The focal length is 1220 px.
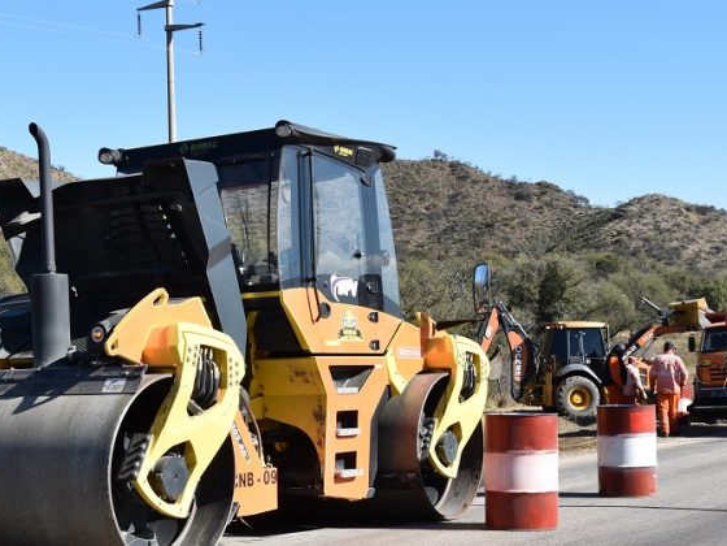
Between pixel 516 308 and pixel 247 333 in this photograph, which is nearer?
pixel 247 333

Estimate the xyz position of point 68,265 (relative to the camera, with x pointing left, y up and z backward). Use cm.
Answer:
(227, 5, -942)

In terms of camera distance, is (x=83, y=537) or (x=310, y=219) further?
(x=310, y=219)

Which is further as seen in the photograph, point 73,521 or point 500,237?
point 500,237

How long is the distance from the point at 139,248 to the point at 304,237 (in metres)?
1.29

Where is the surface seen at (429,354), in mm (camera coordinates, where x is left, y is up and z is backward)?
(-592, -733, -11029)

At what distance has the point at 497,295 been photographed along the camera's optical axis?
139ft

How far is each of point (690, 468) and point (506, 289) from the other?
28881mm

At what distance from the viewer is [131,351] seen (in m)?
7.51

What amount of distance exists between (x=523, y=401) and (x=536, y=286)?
59.1 feet

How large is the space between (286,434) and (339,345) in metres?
0.82

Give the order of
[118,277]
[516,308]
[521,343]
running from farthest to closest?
[516,308] → [521,343] → [118,277]

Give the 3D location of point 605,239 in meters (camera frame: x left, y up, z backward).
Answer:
(-14.51, 1.98, -72.97)

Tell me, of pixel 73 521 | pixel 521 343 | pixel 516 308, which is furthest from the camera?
pixel 516 308

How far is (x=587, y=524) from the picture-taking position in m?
10.5

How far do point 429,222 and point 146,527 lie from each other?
208 feet

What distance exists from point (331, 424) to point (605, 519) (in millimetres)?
2969

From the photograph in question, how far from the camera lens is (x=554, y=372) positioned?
2605 cm

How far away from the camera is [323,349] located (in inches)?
374

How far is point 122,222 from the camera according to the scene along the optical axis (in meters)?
9.14

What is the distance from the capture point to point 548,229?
7360cm

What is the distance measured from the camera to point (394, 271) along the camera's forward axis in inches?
427

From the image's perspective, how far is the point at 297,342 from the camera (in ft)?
30.6
